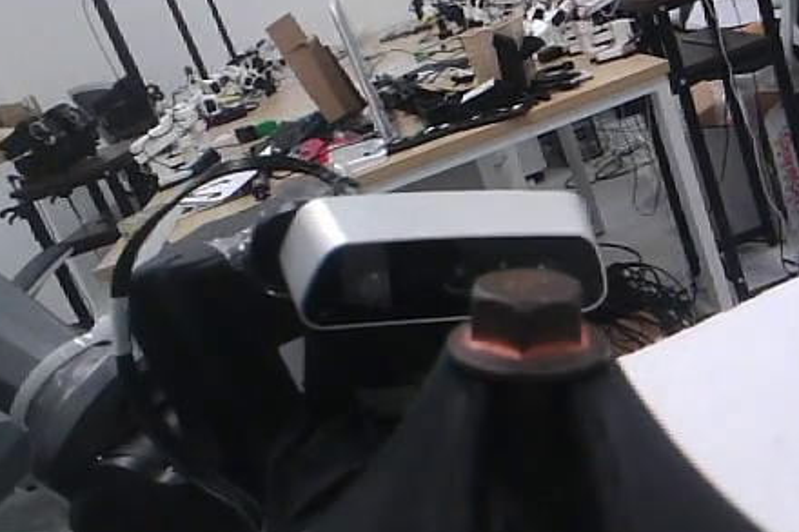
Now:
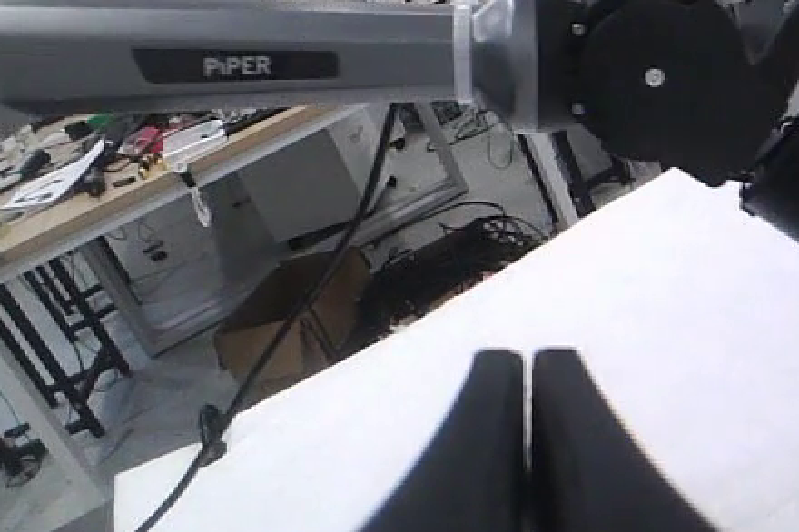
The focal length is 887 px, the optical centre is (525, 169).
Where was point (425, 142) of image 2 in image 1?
[565, 178]
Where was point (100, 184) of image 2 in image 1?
[266, 188]
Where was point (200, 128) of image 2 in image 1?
[363, 145]
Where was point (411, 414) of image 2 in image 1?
hidden
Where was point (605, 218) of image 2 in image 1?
[794, 291]
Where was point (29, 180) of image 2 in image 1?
[202, 179]
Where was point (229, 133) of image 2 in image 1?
[390, 153]
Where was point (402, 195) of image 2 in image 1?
hidden
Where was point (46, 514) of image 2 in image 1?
hidden
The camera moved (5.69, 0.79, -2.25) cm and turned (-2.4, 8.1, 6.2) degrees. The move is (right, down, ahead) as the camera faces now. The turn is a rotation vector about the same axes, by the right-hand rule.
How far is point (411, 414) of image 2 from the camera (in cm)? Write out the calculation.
Same point in image 1: hidden, so can't triangulate
Depth ~ 67.1 cm
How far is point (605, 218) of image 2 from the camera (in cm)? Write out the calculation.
Same point in image 1: (794, 291)
Lens distortion: small
Corrected for the turn = (794, 291) rotated by (2.4, -8.1, -6.2) degrees = (670, 228)
Parallax in x = 670 - 605 = 65 px
Pixels from centre = 670 - 525 = 145 px
Depth = (focal length * move right - pixels from centre * move ahead) / parallax = (887 * 5.69 - 145 * (-2.25)) / 65 = (5047.03 - (-326.25)) / 65 = 5373.28 / 65 = 82.7 cm
